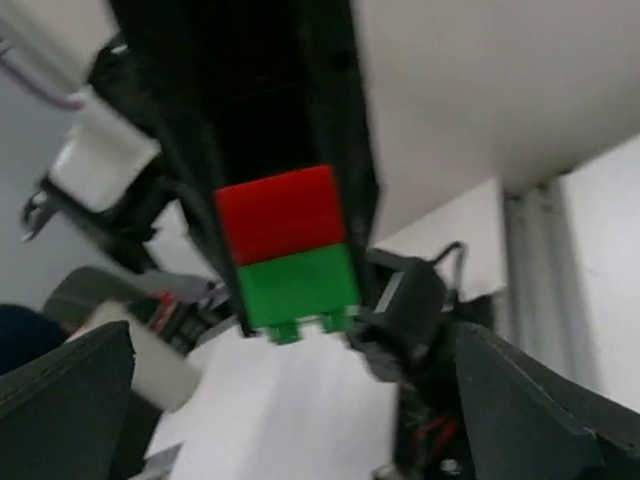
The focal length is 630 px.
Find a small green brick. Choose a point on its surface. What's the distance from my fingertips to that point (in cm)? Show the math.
Where the fingertips would meet: pixel (291, 337), depth ≈ 14.9 cm
Small green brick: pixel (311, 284), depth ≈ 18.6 cm
Forward = object depth - fingertip depth = 18.6 - 14.9 = 3.7 cm
Right of the fingertips ≈ 0.4 cm
Down from the fingertips ≈ -1.1 cm
Straight-line distance = √(forward² + right² + down²) = √(3.7² + 0.4² + (-1.1)²) = 3.9 cm
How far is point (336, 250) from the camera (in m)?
0.186
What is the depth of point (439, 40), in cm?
66.4
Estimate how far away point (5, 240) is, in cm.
275.0
